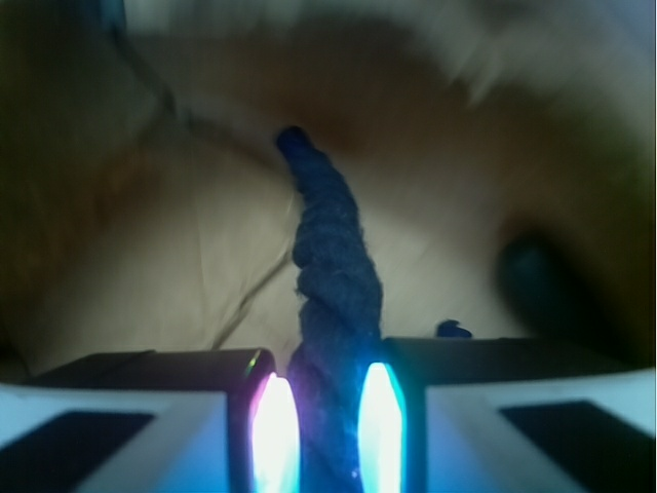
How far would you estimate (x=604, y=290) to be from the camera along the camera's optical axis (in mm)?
141

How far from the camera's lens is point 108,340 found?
160 millimetres

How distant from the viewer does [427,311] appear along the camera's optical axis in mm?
150

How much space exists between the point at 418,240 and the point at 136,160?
0.149 metres

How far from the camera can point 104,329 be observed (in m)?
0.162

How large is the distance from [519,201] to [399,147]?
0.200ft

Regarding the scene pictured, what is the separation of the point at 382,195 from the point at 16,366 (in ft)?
0.669

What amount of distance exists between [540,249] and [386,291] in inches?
2.82

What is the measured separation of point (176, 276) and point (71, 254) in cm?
5.9

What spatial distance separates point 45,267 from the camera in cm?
16.3

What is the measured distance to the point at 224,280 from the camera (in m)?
0.161

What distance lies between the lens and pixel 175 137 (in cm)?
18.1

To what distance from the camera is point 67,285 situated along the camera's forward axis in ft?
0.552

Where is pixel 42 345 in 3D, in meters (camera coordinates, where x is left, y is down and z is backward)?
(0.138, 0.048, -0.163)

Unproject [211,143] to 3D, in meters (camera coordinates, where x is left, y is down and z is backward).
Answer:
(0.053, -0.057, -0.178)

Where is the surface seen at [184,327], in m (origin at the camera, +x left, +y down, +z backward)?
(0.061, 0.036, -0.158)

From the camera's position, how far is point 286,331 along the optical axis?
152 mm
